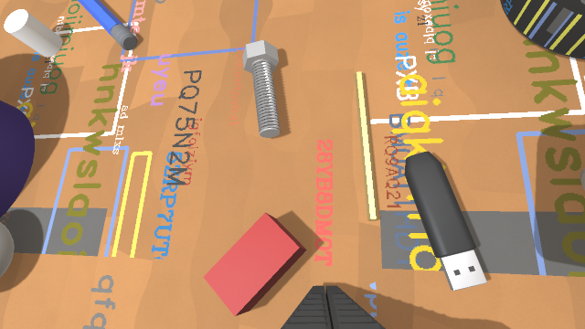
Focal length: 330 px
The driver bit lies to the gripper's right.
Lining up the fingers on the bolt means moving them 0.026 metres left and 0.073 metres up.
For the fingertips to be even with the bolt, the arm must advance 0.050 metres.
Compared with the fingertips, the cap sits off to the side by 0.164 metres left.
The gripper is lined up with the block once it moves 0.027 metres left and 0.015 metres up.
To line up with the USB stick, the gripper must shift right.
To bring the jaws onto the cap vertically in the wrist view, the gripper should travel 0.101 metres up.
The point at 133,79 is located 0.155 metres from the end effector's fingertips.
